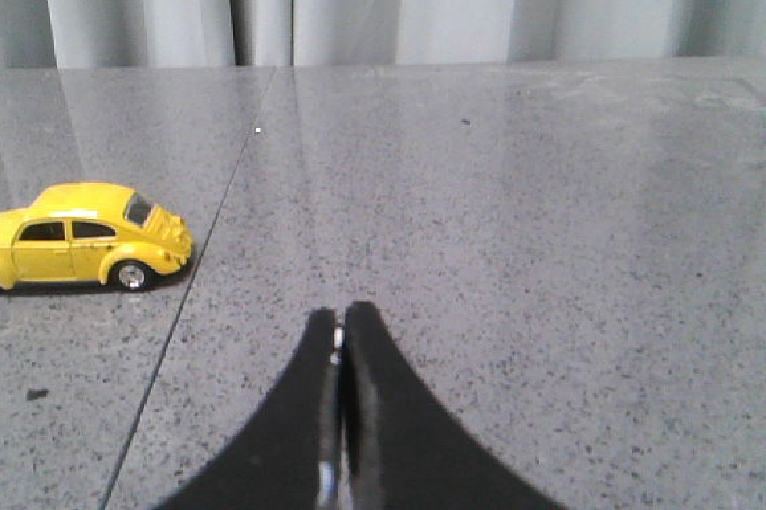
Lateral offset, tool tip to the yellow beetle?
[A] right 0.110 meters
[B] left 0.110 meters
B
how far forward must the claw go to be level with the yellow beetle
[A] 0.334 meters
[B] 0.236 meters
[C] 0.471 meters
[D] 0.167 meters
D
